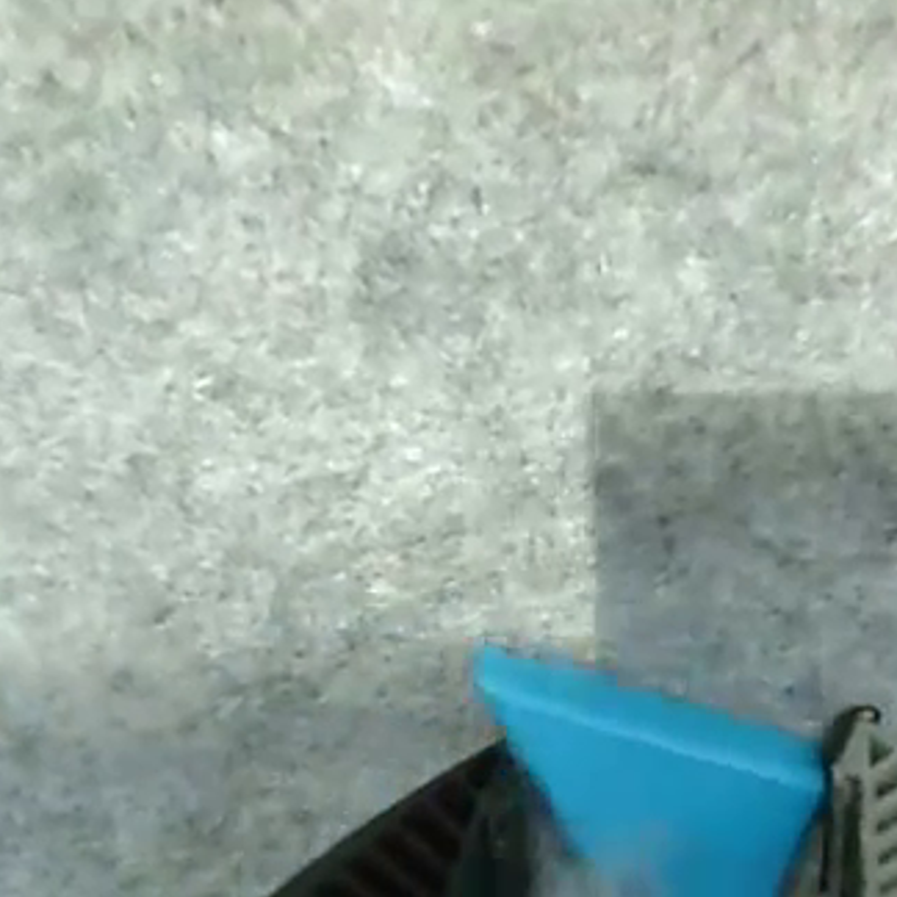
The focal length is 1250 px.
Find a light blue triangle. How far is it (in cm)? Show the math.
Pixel: (696, 798)
Endpoints: (582, 856), (791, 736)
Apparent size = √((791 − 582)² + (856 − 736)²) = 241 px
Physical size ≈ 2.2 cm
Distance from the camera = focal length × physical size ÷ apparent size = 1250 × 2.2 ÷ 241 = 11.4 cm
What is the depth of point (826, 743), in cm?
11.6
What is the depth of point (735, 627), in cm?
11.3
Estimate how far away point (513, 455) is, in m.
0.11
